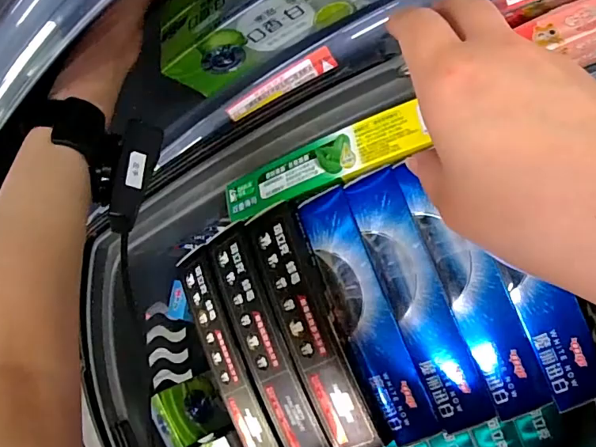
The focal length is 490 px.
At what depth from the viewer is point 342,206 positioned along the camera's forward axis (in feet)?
1.092

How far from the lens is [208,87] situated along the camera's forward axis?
0.377m

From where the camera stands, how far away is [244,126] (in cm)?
38.0

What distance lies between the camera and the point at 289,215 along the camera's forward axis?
34.6 cm

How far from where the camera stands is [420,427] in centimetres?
29.3

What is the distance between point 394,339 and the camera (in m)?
0.305

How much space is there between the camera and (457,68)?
5.37 inches

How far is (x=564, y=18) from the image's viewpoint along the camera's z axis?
421 millimetres
